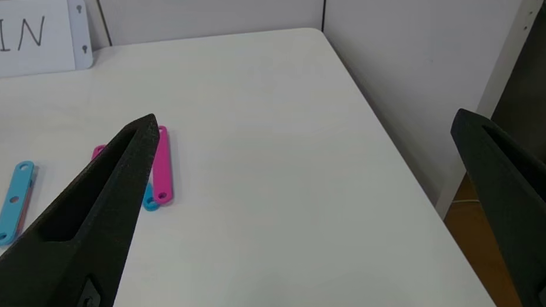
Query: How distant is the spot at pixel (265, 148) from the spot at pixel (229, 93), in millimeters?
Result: about 136 mm
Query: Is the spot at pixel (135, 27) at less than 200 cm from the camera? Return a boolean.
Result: true
